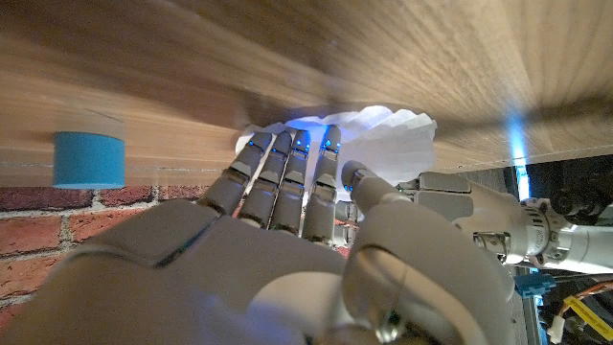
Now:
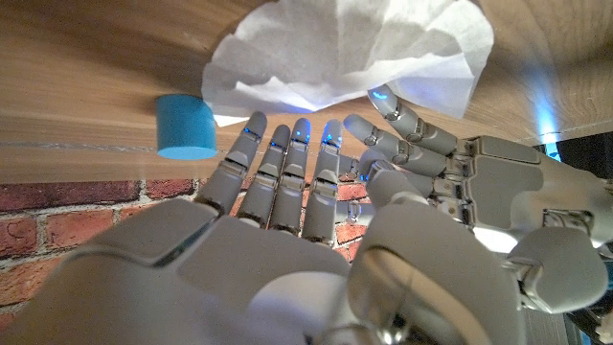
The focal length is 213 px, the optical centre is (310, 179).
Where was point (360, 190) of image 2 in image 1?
hidden
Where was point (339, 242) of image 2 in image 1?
hidden
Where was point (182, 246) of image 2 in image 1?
on the gripper
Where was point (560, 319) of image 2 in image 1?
out of view
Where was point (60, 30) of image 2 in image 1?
out of view
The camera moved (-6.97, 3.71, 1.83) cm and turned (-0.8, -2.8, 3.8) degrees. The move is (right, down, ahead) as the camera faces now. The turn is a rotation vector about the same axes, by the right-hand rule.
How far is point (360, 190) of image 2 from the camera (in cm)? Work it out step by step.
Same point in image 1: hidden, so can't triangulate
Depth ≈ 89.0 cm
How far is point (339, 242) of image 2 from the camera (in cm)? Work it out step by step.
Same point in image 1: hidden, so can't triangulate
Depth ≈ 77.2 cm
